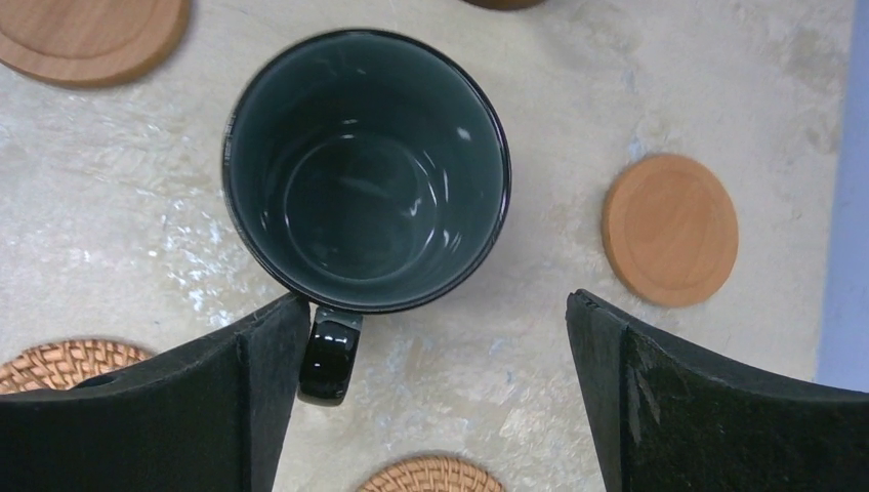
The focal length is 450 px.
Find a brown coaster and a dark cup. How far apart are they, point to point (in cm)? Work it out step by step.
Brown coaster: at (671, 231), depth ≈ 25.6 cm
Dark cup: at (366, 156), depth ≈ 20.1 cm
Gap in the image plane ≈ 17.0 cm
Depth gap = 25.6 - 20.1 = 5.5 cm
Straight-line distance = sqrt(gap in the image plane^2 + depth gap^2) = sqrt(17.0^2 + 5.5^2) = 17.9 cm
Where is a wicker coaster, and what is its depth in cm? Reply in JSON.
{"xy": [426, 474], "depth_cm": 21.6}
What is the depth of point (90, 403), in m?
0.056
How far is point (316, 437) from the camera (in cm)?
21.0
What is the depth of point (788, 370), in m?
0.278
